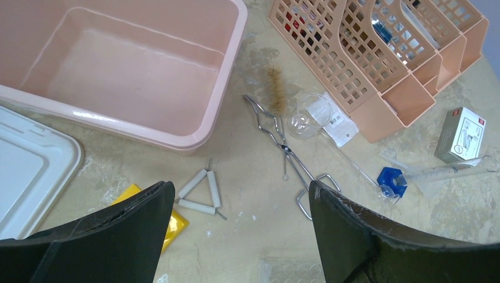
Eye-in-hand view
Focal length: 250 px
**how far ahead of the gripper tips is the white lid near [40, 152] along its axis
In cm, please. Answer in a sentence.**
Counting only the direction the gripper points, the white lid near [40, 152] is ahead of the jaw tips by 14 centimeters.

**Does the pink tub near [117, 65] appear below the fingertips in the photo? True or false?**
False.

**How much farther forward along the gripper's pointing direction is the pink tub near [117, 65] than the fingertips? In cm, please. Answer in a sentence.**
The gripper's remaining advance to be level with the pink tub near [117, 65] is 29 centimeters.

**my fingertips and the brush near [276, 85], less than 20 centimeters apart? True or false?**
False

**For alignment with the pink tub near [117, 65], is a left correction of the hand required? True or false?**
True

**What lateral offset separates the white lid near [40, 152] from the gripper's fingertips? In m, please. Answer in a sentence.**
To be in line with the white lid near [40, 152], the fingertips should slide 0.29 meters to the left.

